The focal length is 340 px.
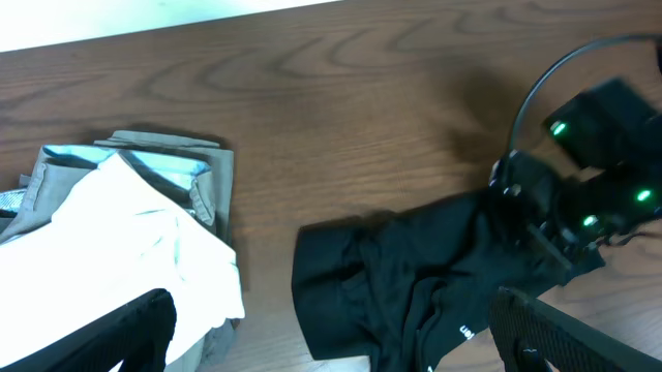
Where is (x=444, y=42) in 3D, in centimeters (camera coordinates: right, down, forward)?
(19.1, -24.9, 57.9)

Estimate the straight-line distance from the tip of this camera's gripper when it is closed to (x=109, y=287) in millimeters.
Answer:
330

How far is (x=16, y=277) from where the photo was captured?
1.024 feet

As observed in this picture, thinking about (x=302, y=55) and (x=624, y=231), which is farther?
(x=302, y=55)

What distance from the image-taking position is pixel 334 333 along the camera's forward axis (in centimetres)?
43.4

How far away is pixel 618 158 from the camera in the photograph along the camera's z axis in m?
0.285

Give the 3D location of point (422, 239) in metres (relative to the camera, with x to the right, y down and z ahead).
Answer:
(0.126, 0.075, 0.477)

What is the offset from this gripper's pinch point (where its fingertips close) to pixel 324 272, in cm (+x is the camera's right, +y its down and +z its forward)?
(-1.2, 8.2, 35.8)

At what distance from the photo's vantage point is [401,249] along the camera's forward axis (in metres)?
0.461

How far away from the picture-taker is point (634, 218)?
29.3 centimetres

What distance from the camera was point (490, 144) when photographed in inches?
21.42

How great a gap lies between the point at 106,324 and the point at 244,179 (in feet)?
1.373

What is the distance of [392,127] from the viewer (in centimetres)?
52.7

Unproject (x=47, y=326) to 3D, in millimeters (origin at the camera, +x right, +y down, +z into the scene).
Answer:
(-272, 133, 316)

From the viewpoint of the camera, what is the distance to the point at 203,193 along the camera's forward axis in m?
0.375

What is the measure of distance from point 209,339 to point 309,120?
1.062ft

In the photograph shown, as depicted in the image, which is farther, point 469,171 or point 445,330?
point 469,171

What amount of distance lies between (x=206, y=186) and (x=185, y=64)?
0.241m

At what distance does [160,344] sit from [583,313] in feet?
1.983

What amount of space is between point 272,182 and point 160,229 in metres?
0.168

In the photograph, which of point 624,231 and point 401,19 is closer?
point 624,231

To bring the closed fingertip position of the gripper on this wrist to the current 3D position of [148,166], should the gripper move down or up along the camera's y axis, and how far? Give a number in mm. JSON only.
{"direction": "up", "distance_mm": 57}

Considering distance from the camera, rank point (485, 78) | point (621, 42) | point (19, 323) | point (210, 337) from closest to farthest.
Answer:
point (19, 323), point (210, 337), point (485, 78), point (621, 42)

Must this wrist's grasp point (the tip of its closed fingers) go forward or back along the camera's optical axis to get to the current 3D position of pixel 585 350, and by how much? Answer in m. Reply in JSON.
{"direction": "back", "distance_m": 0.034}

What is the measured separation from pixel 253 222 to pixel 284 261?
6.9 cm

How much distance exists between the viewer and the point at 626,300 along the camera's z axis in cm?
51.1

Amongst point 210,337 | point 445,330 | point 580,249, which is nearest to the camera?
point 580,249
